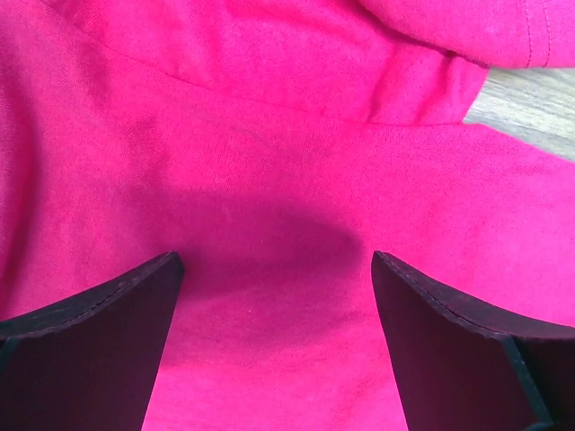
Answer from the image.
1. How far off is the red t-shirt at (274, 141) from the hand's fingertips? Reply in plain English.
Straight-line range from the fingertips to the red t-shirt at (274, 141): 0.049 metres.
